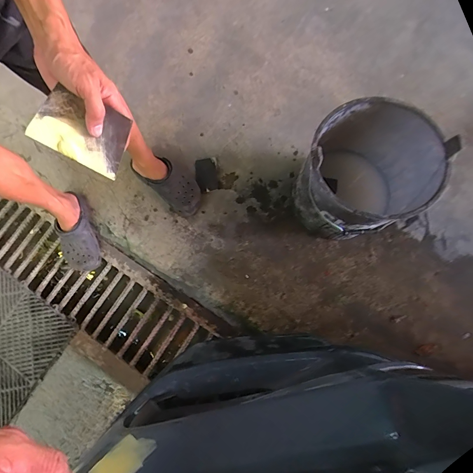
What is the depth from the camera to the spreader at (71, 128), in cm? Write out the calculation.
Edge pixels: (40, 107), (125, 151)
Real span across the line of sight ≈ 12.9 cm
Span in the image = √((125 − 40)² + (151 − 107)²) = 96 px
Focal length ≈ 310 px
Depth = focal length × real span ÷ span in the image = 310 × 12.9 ÷ 96 = 41.7 cm
